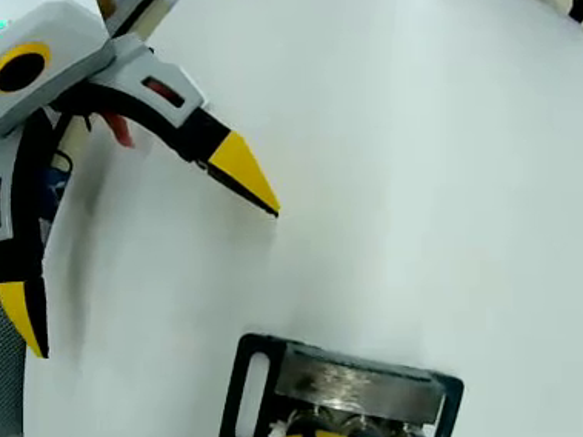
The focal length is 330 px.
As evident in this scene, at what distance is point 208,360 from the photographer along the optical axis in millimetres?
176

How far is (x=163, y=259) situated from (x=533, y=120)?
12.32 inches

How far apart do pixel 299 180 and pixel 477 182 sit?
124mm

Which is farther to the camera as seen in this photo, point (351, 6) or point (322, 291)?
point (351, 6)

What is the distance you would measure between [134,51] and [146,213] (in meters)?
0.111

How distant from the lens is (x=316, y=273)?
7.45 inches

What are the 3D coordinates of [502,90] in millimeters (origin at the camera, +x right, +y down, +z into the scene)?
(181, -124, 231)

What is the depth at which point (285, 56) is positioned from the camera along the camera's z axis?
0.250 m

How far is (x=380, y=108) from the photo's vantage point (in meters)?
0.226

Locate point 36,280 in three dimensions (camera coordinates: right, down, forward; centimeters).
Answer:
(-14.1, 2.6, 13.7)

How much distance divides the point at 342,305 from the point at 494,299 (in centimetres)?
10.1

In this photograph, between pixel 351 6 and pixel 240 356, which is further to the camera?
pixel 351 6

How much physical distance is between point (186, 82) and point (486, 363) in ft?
0.775

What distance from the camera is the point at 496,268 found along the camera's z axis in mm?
182

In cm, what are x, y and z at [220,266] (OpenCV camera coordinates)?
(-4.3, 2.9, 19.5)

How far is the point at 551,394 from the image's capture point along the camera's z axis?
14.9 cm

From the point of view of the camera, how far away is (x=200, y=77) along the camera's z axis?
0.250 meters

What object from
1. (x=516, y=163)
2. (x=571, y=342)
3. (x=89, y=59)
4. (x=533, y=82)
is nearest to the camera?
(x=89, y=59)

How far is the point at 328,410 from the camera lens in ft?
0.406

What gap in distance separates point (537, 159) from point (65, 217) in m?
0.380

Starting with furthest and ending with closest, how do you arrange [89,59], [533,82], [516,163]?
[533,82]
[516,163]
[89,59]

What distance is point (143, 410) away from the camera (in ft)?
0.551

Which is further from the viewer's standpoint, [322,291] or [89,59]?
[322,291]
